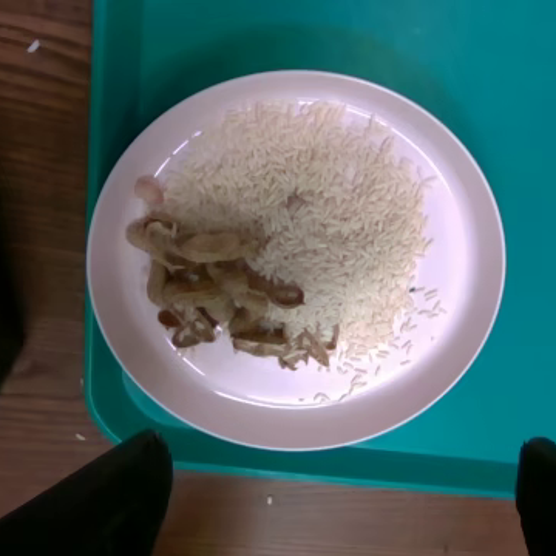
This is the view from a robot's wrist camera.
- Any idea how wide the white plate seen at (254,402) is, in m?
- Around 0.183 m across.
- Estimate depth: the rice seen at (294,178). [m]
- Estimated at 0.214 m.
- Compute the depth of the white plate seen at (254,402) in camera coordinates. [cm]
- Estimated at 26.5 cm.
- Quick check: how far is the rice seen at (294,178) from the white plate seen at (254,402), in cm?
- Looks like 12.2 cm.
